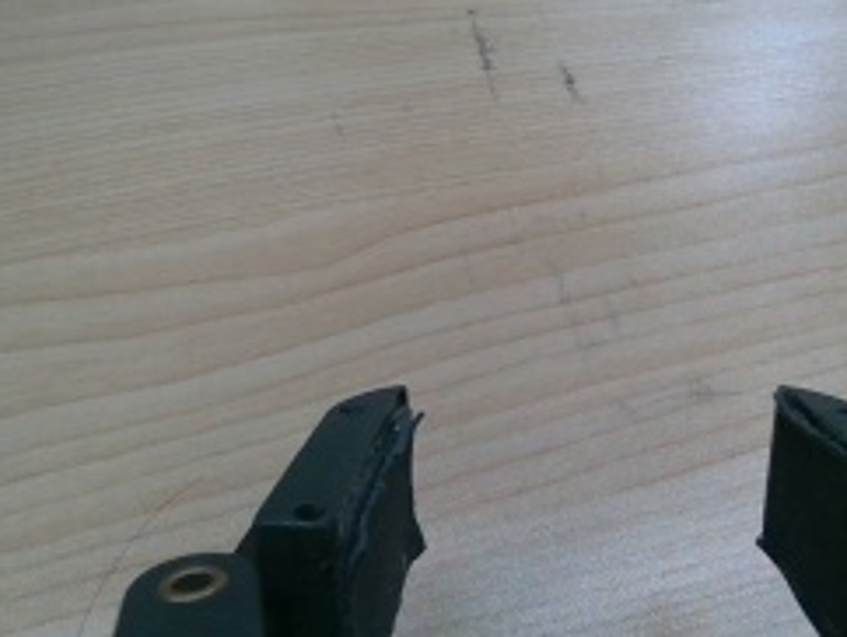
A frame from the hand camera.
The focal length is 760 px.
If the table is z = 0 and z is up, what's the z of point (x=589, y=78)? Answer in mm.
0

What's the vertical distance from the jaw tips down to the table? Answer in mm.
36

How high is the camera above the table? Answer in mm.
133

